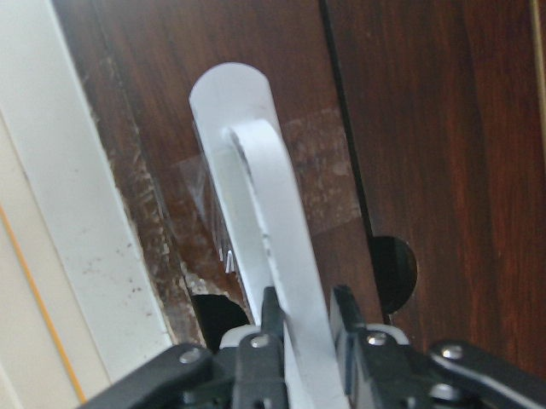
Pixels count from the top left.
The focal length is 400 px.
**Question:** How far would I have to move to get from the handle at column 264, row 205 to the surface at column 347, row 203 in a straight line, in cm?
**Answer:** I get 5.8 cm.

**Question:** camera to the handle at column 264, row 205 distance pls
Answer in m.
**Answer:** It's 0.120 m away.

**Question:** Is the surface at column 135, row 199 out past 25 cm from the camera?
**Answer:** No

